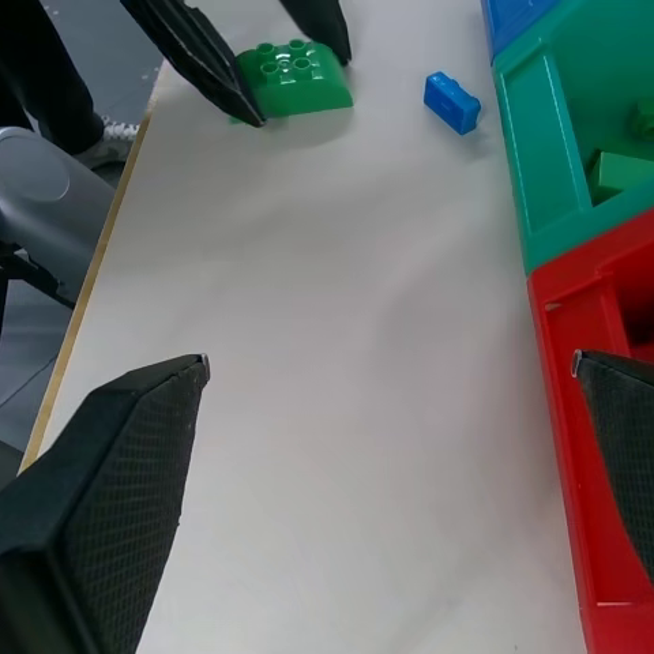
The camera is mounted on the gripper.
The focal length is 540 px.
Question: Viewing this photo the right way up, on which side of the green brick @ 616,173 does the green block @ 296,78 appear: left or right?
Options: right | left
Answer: left

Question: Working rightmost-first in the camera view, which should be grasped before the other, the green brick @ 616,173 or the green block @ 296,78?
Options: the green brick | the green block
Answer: the green brick

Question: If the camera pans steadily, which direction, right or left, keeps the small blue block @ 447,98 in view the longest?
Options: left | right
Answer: right

